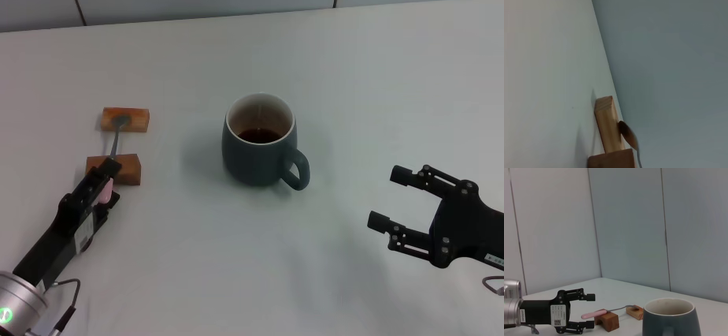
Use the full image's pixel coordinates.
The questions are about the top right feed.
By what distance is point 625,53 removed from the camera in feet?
1.594

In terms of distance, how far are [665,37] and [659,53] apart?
0.085 feet

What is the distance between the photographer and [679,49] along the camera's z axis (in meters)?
0.483

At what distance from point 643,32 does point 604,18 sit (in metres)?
0.058

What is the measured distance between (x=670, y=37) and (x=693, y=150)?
20.3 cm

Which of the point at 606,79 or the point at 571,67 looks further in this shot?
the point at 606,79

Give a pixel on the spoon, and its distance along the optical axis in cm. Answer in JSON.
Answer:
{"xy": [629, 135], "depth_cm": 27.0}

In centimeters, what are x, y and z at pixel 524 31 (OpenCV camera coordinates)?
(-3.9, -2.3, 14.3)

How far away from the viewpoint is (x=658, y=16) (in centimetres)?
46.3

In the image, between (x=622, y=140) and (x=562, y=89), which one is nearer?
(x=562, y=89)

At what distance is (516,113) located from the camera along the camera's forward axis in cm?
11.4

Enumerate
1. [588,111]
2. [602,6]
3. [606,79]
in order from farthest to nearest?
[602,6] → [606,79] → [588,111]

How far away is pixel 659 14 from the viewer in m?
0.462

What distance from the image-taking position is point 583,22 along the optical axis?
0.323m

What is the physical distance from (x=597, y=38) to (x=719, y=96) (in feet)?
0.717

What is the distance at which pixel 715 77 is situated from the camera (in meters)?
0.500

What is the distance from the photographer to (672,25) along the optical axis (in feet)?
1.536

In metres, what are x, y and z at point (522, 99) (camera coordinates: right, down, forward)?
(-0.035, 0.006, 0.122)
